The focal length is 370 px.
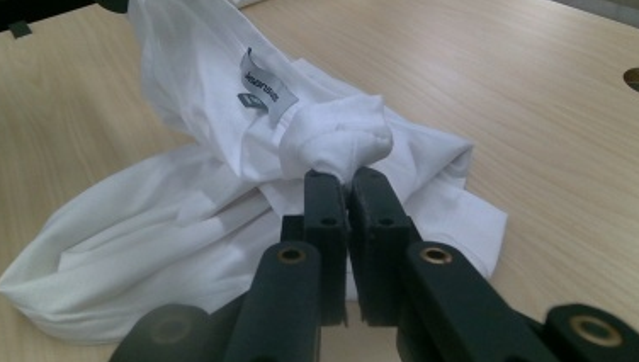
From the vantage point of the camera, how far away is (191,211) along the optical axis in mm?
224

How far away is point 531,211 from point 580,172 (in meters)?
0.056

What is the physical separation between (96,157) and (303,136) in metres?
0.243

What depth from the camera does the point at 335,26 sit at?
41.4 centimetres

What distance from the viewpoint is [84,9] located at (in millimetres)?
484

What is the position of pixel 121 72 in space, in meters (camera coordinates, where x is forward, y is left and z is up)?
(0.375, 0.206, 0.113)

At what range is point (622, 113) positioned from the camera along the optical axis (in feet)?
0.980

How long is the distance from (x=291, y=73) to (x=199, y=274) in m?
0.122

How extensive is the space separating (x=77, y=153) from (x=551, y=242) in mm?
351

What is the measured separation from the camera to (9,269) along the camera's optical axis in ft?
0.673

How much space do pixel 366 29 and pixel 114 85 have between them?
0.886 feet

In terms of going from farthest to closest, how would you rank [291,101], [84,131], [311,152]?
[84,131] > [291,101] > [311,152]

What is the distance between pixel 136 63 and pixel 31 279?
0.257m

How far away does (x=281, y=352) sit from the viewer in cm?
5.1

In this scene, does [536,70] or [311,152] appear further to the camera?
[536,70]

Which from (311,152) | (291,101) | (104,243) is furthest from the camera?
(104,243)

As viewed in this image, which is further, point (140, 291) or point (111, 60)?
point (111, 60)

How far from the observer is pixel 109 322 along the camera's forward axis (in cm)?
19.7

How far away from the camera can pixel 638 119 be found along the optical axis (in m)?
0.293

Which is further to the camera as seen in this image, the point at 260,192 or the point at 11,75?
the point at 11,75

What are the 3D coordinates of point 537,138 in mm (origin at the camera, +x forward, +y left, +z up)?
(284, -166, 33)

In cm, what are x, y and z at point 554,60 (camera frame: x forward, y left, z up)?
(35.1, -22.3, 11.5)

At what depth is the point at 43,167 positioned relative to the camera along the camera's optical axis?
288 millimetres
